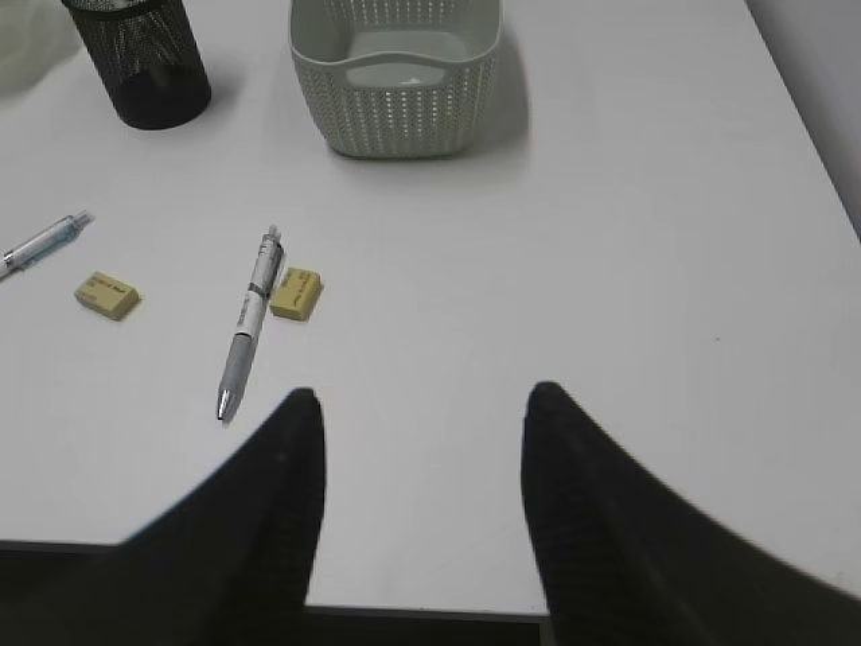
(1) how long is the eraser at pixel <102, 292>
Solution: 3.4 centimeters
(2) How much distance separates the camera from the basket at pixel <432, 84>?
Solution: 43.5 centimeters
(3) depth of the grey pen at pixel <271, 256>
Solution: 43.0 centimeters
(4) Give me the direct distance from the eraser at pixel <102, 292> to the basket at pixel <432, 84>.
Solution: 24.6 centimeters
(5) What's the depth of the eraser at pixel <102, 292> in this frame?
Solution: 40.9 centimeters
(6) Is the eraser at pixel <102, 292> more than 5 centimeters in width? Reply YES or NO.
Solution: NO
